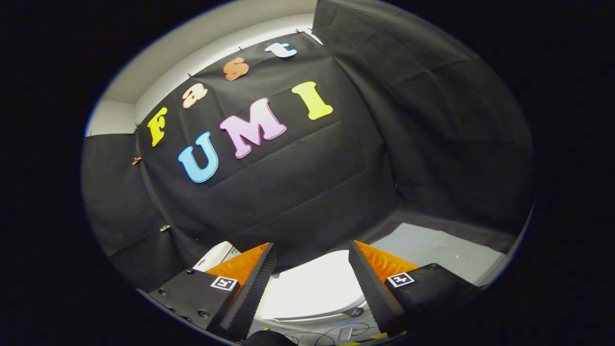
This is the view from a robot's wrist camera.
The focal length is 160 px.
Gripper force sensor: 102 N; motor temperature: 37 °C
Input: So is point 221,231 further from the camera than 1500 mm, would you say?
Output: no
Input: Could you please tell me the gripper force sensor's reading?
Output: 102 N
Input: Please tell me the depth of the point seen at 432,250 as seen from the camera. In mm, please. A rough figure will do. Reply in plain English.
Output: From where the picture was taken, the point seen at 432,250 is about 612 mm away.
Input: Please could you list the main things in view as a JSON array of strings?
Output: ["black cloth backdrop", "colourful letters", "two black and orange gripper fingers", "black-and-white square markers", "white object between the fingers", "pale wall"]
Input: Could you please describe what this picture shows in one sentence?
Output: A fisheye view shows a gripper with two black and orange fingers in front of a black cloth backdrop decorated with colourful letters spelling "Fast UMI".
Input: Find the distance between the point seen at 432,250 and point 357,133. In mm, please. A rough figure will do. Reply in plain English.
Output: Measured point to point, the point seen at 432,250 and point 357,133 are 943 mm apart.
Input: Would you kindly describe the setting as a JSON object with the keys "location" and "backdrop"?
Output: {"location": "indoors", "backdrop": "black cloth hung in front of a pale wall"}
